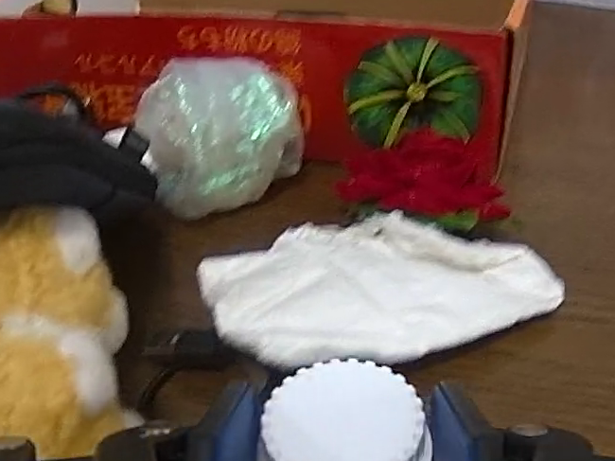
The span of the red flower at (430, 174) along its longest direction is 6 cm.
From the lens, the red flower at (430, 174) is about 26 cm away.
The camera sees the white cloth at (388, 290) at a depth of 22 cm.
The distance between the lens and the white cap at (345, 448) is 13 cm.
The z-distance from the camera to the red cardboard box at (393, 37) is 28 cm.
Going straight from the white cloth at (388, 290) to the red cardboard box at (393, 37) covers 12 cm.
